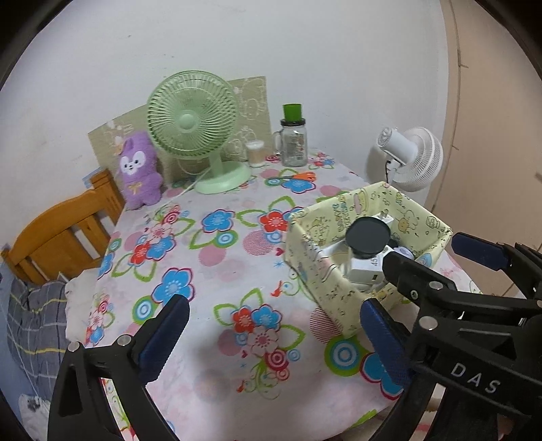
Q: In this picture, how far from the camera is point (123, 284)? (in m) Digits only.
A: 0.328
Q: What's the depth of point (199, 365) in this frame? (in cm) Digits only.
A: 22.1
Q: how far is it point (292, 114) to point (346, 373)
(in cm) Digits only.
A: 57.6
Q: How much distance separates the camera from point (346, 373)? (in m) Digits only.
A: 0.199
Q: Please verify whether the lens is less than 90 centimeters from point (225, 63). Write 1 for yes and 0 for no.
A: 1
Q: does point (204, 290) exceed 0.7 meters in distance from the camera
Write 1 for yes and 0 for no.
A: 0
